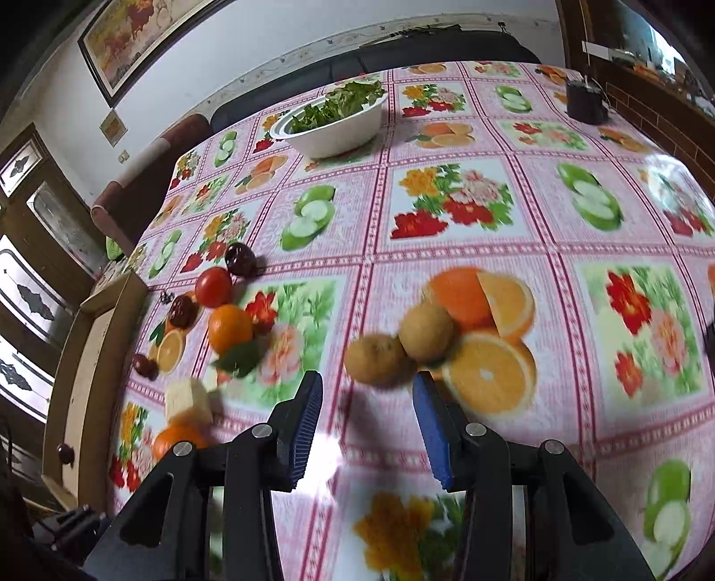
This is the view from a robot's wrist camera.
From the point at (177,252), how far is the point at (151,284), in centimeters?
5.6 centimeters
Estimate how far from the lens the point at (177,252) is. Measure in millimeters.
296 millimeters
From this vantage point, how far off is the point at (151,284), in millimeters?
280 millimeters
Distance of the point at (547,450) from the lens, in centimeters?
6.1 centimeters
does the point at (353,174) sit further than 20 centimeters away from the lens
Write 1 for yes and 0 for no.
1
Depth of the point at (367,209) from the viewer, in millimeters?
212 millimeters
